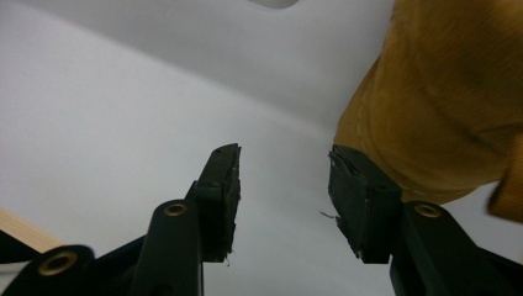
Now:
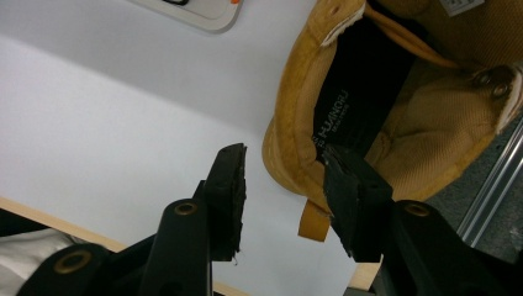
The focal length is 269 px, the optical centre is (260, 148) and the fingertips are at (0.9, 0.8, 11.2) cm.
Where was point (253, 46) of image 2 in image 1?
[323, 21]
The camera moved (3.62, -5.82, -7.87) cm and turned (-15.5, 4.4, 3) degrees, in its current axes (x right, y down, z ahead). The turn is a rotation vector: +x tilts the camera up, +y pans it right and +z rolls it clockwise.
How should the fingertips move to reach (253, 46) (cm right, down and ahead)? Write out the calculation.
In image 1: (323, 21)
Lens distortion: small
Corrected for the turn = (323, 21) rotated by (15.5, -4.4, -3) degrees = (301, -84)
Parallax in y = -84 - 46 = -130 px
Pixels from centre = -84 - 148 = -232 px
Depth = (focal length * move down - pixels from centre * move ahead) / parallax = (269 * (-5.82) - (-232) * (-7.87)) / (-130) = (-1565.58 - 1825.84) / (-130) = -3391.42 / (-130) = 26.1 cm
Right of the camera ~ -0.7 cm
Down from the camera ~ -10.1 cm
From the fingertips = (right, down, depth) - fingertips = (-0.7, -10.1, 26.1) - (0.9, 0.8, 11.2) = (-1.6, -10.9, 14.9) cm
Between the fingers? no
